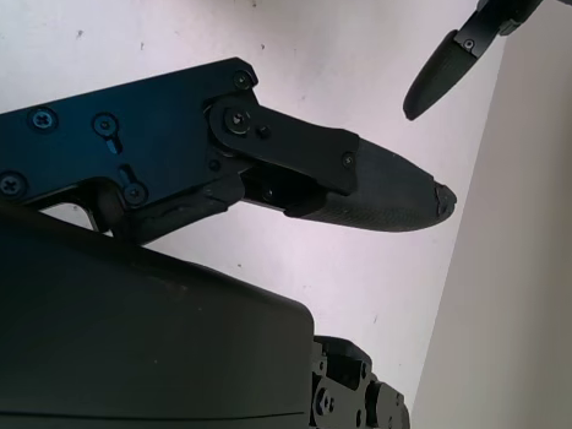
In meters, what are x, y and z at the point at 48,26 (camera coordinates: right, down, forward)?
(-0.095, -0.075, 0.184)

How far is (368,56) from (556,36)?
0.88 metres

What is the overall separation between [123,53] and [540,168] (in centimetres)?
97.3

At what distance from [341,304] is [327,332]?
29mm

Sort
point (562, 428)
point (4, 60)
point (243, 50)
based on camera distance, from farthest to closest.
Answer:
point (562, 428) → point (243, 50) → point (4, 60)

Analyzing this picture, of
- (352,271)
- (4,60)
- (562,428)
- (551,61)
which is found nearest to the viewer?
(4,60)

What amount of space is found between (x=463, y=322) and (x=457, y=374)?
9.5 centimetres

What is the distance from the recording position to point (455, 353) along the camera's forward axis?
91.7 centimetres

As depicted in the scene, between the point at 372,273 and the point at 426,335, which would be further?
the point at 426,335

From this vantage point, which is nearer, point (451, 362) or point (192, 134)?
point (192, 134)

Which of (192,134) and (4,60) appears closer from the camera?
(192,134)

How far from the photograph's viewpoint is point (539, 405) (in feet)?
2.71

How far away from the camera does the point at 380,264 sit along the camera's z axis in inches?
19.52

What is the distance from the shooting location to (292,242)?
1.159ft

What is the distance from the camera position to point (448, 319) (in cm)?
94.5

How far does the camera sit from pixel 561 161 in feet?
3.21

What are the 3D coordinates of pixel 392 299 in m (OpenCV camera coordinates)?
(0.116, 0.092, 0.533)

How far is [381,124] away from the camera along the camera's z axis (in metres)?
0.46

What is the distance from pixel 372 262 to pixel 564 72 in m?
0.83

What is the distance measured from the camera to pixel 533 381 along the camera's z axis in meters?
0.85

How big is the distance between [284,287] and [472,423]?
0.67m

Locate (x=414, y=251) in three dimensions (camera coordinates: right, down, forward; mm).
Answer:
(152, 44, 576)

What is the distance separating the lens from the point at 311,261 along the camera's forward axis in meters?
0.38
